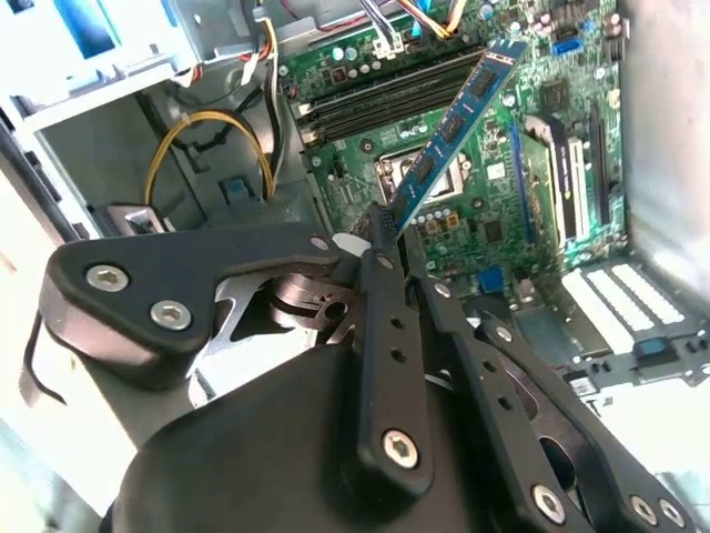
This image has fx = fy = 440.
How far into the scene is the ram near (457,117), counting from the camera in cm?
15.4
How far into the scene is point (27,96), counting from the camera in cm?
19.6
How far into the scene is the green motherboard near (533,146), counting from the camera in cm?
30.2
